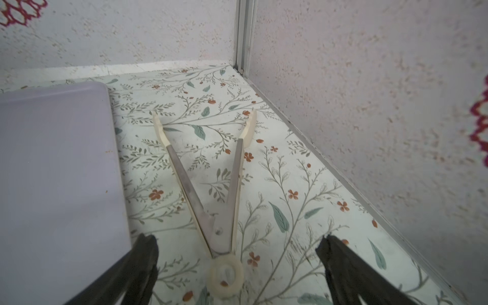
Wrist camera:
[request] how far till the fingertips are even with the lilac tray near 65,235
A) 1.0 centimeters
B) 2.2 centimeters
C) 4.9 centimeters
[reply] C)
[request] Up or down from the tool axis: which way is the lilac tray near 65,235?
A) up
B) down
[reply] B)
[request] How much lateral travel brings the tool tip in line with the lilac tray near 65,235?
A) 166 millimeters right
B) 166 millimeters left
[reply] B)
